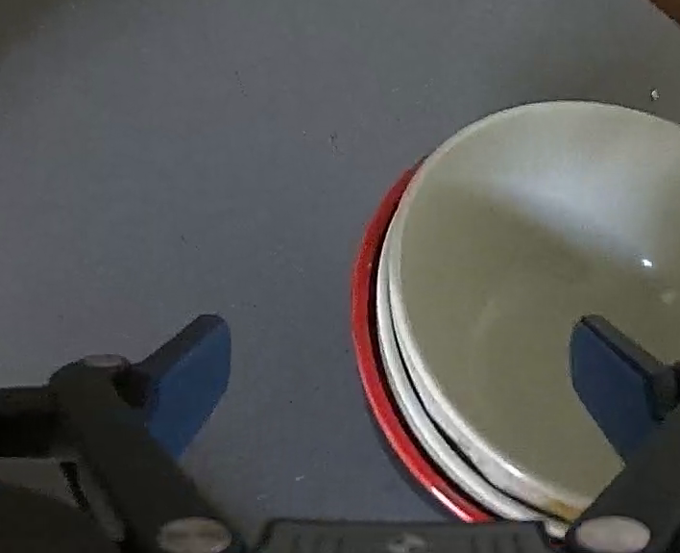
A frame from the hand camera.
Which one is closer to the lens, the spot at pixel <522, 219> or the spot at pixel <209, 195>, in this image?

The spot at pixel <522, 219>

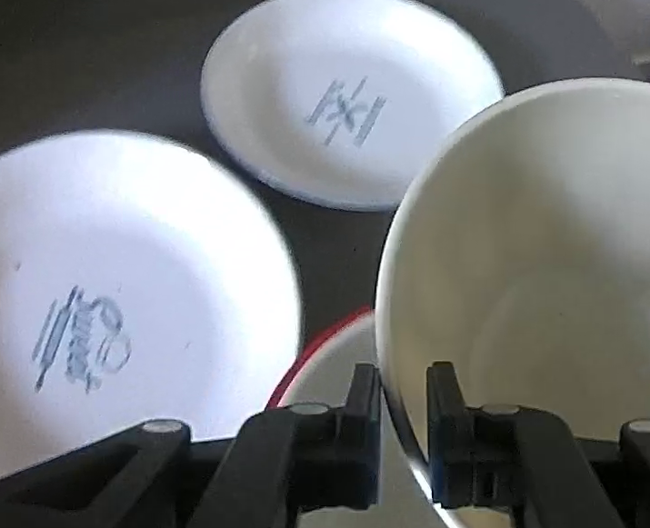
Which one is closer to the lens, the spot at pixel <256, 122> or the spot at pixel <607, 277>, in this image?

The spot at pixel <607, 277>

